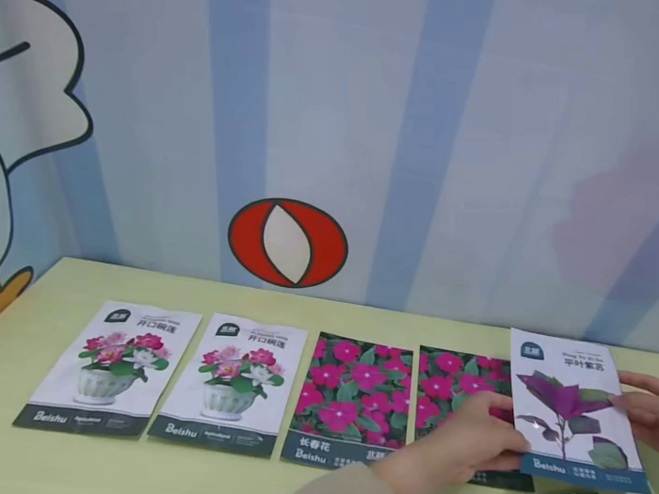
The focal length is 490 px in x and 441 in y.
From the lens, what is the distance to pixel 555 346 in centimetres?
51.7

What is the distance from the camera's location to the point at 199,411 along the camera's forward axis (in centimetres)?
46.7

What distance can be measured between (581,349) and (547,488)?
0.168 m

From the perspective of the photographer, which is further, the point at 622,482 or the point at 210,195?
the point at 210,195

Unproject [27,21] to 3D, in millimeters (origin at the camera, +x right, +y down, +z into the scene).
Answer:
(-280, -233, 483)

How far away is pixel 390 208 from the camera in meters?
0.532

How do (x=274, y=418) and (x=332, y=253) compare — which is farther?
(x=332, y=253)

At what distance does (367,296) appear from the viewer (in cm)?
61.7

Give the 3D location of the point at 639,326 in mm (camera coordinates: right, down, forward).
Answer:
(390, 111, 580)

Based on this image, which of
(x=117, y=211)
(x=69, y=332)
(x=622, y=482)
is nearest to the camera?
(x=622, y=482)

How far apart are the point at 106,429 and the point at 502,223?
1.451 feet

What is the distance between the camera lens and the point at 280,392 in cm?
49.7

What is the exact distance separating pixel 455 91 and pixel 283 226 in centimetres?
25.0

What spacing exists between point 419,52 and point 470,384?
38.0cm

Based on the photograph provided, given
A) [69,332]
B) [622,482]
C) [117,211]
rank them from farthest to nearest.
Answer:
[117,211], [69,332], [622,482]

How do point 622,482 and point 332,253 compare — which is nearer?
point 622,482

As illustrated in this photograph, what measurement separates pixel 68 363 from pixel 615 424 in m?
0.539

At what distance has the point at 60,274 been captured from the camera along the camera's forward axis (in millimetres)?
613

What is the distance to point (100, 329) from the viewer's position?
1.786ft

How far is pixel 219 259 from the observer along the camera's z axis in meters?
0.612

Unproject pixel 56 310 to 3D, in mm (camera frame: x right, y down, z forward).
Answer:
(-299, 78, 568)

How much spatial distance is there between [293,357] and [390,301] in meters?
0.150

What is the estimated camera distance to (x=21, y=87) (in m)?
0.515
